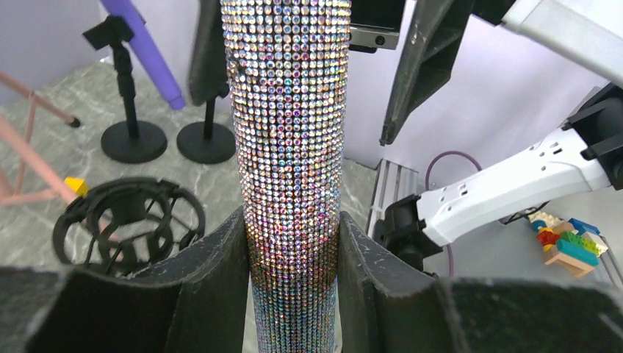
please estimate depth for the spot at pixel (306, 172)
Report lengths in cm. I'd estimate 11.1 cm.
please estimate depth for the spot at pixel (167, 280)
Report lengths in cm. I'd estimate 6.9 cm.
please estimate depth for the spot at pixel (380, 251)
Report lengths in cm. I'd estimate 9.4 cm.
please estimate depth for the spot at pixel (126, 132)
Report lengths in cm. I'd estimate 58.6 cm.
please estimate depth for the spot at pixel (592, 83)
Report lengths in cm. I'd estimate 53.3 cm.
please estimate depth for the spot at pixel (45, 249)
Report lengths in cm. I'd estimate 42.5 cm.
